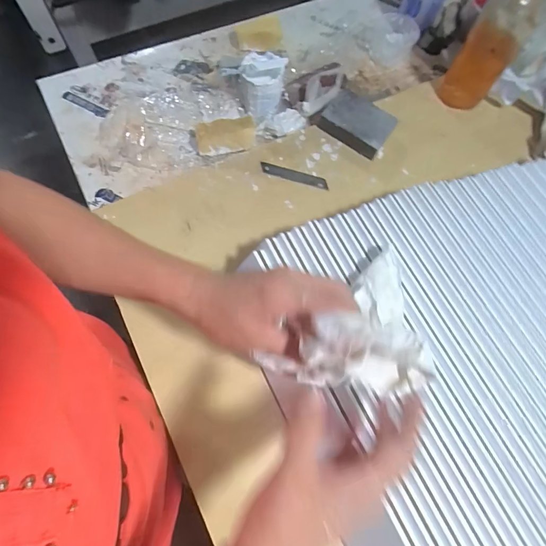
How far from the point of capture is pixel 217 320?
0.910 feet

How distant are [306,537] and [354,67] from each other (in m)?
0.642

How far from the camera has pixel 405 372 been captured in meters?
0.238

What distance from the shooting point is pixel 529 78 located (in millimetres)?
593

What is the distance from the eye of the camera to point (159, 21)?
1315 millimetres

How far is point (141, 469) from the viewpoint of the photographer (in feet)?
1.057

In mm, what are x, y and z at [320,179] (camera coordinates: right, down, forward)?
(68, -133, 497)

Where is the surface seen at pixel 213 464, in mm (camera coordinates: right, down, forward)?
(-63, 200, 365)

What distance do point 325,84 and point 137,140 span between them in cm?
28.9

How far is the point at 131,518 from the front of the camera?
306 millimetres

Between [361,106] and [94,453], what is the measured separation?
0.528 meters

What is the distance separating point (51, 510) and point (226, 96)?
1.822 ft

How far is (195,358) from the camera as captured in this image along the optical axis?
0.402 meters

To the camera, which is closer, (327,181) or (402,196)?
(402,196)

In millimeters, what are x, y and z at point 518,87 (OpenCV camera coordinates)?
(378, -286, 538)

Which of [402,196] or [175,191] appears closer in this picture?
[402,196]

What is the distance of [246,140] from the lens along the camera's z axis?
494 millimetres

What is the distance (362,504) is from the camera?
20.9 centimetres

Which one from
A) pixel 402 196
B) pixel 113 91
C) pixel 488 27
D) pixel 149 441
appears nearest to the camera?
pixel 149 441

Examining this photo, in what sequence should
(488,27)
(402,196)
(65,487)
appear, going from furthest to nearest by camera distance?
1. (488,27)
2. (402,196)
3. (65,487)

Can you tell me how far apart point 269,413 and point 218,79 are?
0.509m

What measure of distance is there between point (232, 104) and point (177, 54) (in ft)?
0.466

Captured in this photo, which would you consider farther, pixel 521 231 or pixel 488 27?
pixel 488 27
